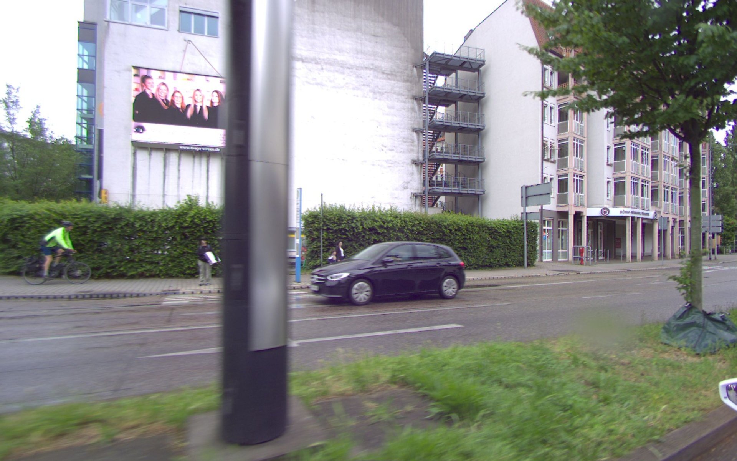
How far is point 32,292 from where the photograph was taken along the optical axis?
33.8 ft

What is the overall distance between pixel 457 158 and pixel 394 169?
6040 mm

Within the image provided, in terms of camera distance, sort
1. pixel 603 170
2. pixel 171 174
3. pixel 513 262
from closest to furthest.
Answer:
pixel 513 262, pixel 171 174, pixel 603 170

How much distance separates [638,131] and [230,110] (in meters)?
5.81

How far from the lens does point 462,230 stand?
2056 centimetres

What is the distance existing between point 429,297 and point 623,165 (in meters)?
29.2

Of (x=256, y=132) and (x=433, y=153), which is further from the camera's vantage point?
(x=433, y=153)

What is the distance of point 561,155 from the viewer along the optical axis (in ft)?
99.3

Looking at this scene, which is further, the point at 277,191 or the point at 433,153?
the point at 433,153

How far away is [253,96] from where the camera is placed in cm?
222

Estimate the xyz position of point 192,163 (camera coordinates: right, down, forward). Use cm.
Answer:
(-1400, -527, 2955)

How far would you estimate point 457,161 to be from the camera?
134 ft

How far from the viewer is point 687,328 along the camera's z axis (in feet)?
16.0

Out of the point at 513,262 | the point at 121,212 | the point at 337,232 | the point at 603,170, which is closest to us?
the point at 121,212

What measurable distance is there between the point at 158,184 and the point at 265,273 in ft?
102

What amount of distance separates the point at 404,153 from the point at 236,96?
3316cm

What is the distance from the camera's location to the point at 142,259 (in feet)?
46.1

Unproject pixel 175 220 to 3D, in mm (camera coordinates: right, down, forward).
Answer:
(-7420, -459, 14290)

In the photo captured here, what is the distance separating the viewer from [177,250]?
1446cm

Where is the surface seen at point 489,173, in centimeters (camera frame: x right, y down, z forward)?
(1081, -522, 3454)

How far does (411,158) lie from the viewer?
114ft

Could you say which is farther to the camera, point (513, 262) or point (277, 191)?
point (513, 262)

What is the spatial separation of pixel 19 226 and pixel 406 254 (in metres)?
14.4
